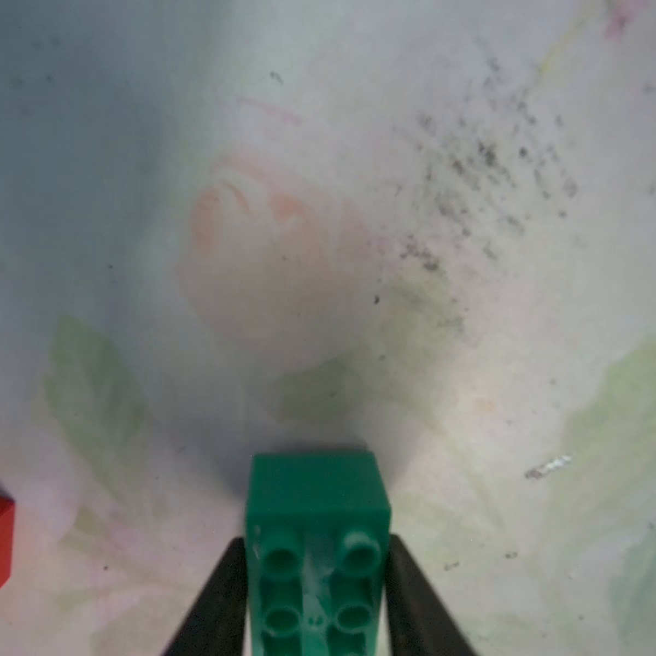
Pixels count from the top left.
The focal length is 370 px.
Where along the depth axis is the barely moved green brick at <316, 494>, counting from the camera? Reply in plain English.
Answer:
The barely moved green brick at <316, 494> sits about 8.3 cm away.
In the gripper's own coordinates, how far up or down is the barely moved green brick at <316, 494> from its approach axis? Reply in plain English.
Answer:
Should be 2.2 cm up.
